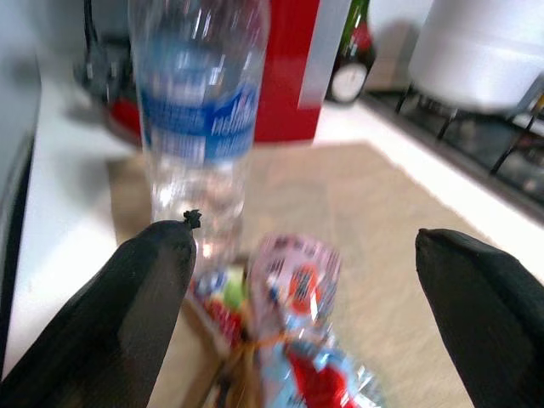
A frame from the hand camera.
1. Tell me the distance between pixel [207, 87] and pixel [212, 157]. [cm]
approximately 4 centimeters
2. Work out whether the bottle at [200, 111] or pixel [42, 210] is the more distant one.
pixel [42, 210]
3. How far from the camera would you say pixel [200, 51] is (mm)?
approximately 146 millimeters
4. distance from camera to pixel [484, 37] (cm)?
approximately 46 centimeters
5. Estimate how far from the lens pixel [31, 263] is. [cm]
approximately 24 centimeters
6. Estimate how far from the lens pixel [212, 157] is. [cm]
approximately 17 centimeters
